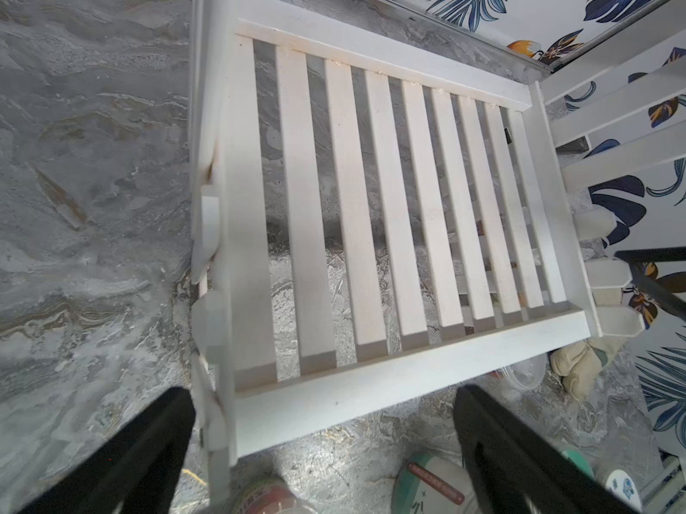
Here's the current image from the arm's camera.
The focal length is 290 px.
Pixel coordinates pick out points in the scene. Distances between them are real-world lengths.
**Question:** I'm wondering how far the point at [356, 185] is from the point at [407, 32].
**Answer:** 38.6cm.

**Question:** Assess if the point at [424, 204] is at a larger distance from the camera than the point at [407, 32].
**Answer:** No.

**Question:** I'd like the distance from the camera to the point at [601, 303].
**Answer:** 24.7cm.

